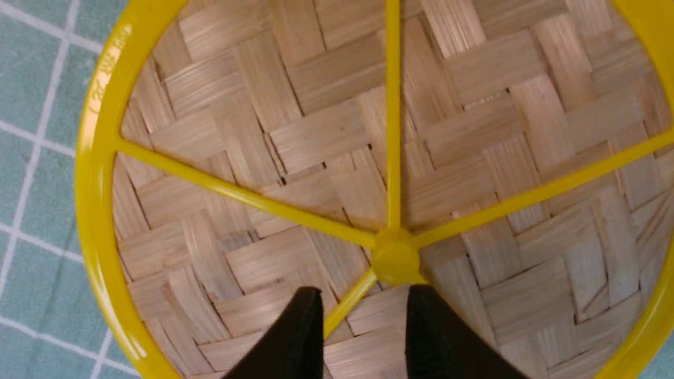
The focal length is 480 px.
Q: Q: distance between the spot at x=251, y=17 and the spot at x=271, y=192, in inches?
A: Looks like 2.2 inches.
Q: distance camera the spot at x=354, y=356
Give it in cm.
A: Around 16.9 centimeters.
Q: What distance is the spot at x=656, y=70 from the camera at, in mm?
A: It's 151 millimeters away.
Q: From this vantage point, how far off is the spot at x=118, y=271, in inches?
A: About 6.9 inches.
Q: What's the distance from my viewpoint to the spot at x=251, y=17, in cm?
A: 14.8 centimeters, roughly.
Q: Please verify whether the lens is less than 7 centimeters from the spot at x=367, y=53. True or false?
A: False
